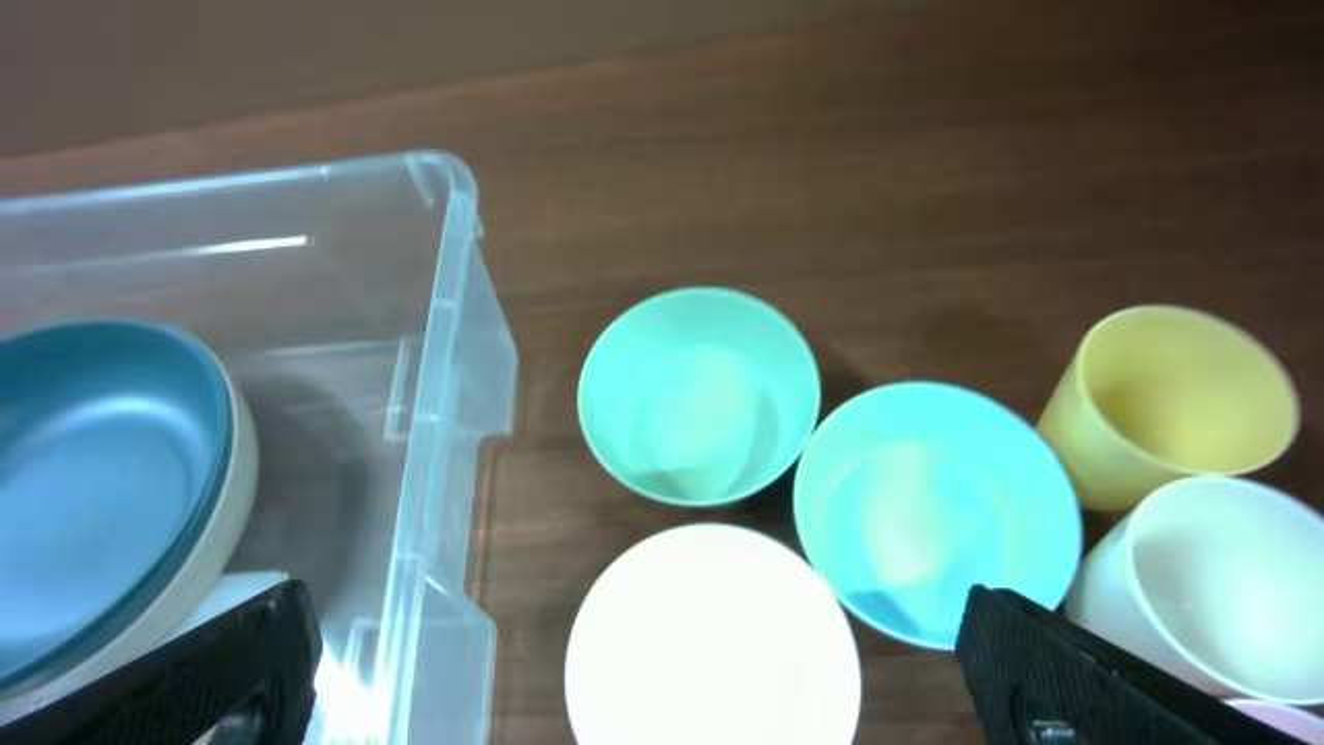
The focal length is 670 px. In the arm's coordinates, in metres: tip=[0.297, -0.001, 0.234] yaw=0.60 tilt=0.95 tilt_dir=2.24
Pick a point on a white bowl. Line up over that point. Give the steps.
White bowl: pixel (708, 630)
Going straight down, the gripper lands at: (707, 709)
Offset right in the image ≈ 0.002 m
Offset up in the image ≈ 0.034 m
Image right, in the arm's axes = (cos(yaw), sin(yaw)) = (cos(0.60), sin(0.60)) = (0.825, 0.565)
Image up, in the arm's axes = (-sin(yaw), cos(yaw)) = (-0.565, 0.825)
Move = offset right × image right + offset up × image up = 0.002 × (0.825, 0.565) + 0.034 × (-0.565, 0.825) = (-0.018, 0.029) m
Goal = tip + move = (0.297, -0.001) + (-0.018, 0.029) = (0.279, 0.028) m
Distance to move = √((-0.018)² + 0.029²) = 0.034 m
Lined up before the move (within 0.02 m)? 0.034 ≥ 0.02, so no
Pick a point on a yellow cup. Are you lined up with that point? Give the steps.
Yellow cup: pixel (1163, 404)
Going straight down, the gripper lands at: (707, 709)
Offset right in the image ≈ 0.219 m
Offset up in the image ≈ 0.127 m
Image right, in the arm's axes = (cos(yaw), sin(yaw)) = (cos(0.60), sin(0.60)) = (0.825, 0.565)
Image up, in the arm's axes = (-sin(yaw), cos(yaw)) = (-0.565, 0.825)
Move = offset right × image right + offset up × image up = 0.219 × (0.825, 0.565) + 0.127 × (-0.565, 0.825) = (0.109, 0.229) m
Goal = tip + move = (0.297, -0.001) + (0.109, 0.229) = (0.406, 0.228) m
Distance to move = √(0.109² + 0.229²) = 0.254 m
Lined up (within 0.02 m)? 0.254 ≥ 0.02, so no
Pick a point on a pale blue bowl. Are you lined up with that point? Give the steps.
Pale blue bowl: pixel (936, 508)
Going straight down, the gripper lands at: (707, 709)
Offset right in the image ≈ 0.117 m
Offset up in the image ≈ 0.091 m
Image right, in the arm's axes = (cos(yaw), sin(yaw)) = (cos(0.60), sin(0.60)) = (0.825, 0.565)
Image up, in the arm's axes = (-sin(yaw), cos(yaw)) = (-0.565, 0.825)
Move = offset right × image right + offset up × image up = 0.117 × (0.825, 0.565) + 0.091 × (-0.565, 0.825) = (0.045, 0.141) m
Goal = tip + move = (0.297, -0.001) + (0.045, 0.141) = (0.342, 0.140) m
Distance to move = √(0.045² + 0.141²) = 0.148 m
Lined up (within 0.02 m)? 0.148 ≥ 0.02, so no
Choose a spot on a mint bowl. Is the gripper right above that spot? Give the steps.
Mint bowl: pixel (698, 394)
Going straight down, the gripper lands at: (707, 709)
Offset right in the image ≈ -0.001 m
Offset up in the image ≈ 0.160 m
Image right, in the arm's axes = (cos(yaw), sin(yaw)) = (cos(0.60), sin(0.60)) = (0.825, 0.565)
Image up, in the arm's axes = (-sin(yaw), cos(yaw)) = (-0.565, 0.825)
Move = offset right × image right + offset up × image up = -0.001 × (0.825, 0.565) + 0.160 × (-0.565, 0.825) = (-0.091, 0.131) m
Goal = tip + move = (0.297, -0.001) + (-0.091, 0.131) = (0.206, 0.130) m
Distance to move = √((-0.091)² + 0.131²) = 0.160 m
Lined up (within 0.02 m)? 0.160 ≥ 0.02, so no
